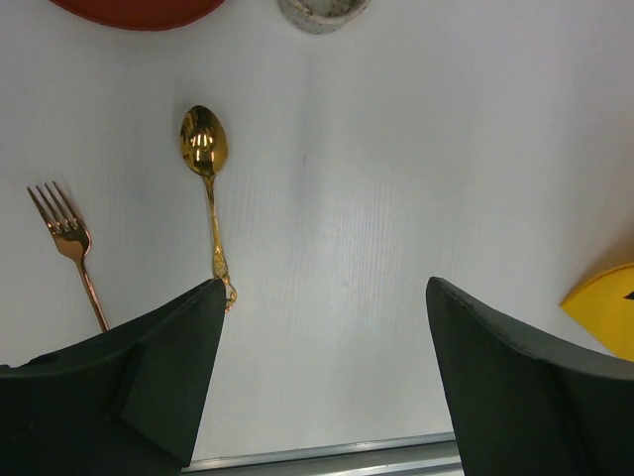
distance the spoon located at column 206, row 178 and point column 367, row 140
In mm, please. Format: JSON
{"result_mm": 138}
camera to point column 367, row 140 distance pls
In mm, please. Format: JSON
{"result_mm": 333}
The spoon located at column 206, row 178 — depth (mm)? Format: JSON
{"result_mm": 302}
How far is point column 38, row 92 away from point column 134, row 81 (mm)? Format: JSON
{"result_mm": 63}
Estimate the depth separation of point column 548, row 158 relative to point column 38, row 92. In mm, please. Format: JSON
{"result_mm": 124}
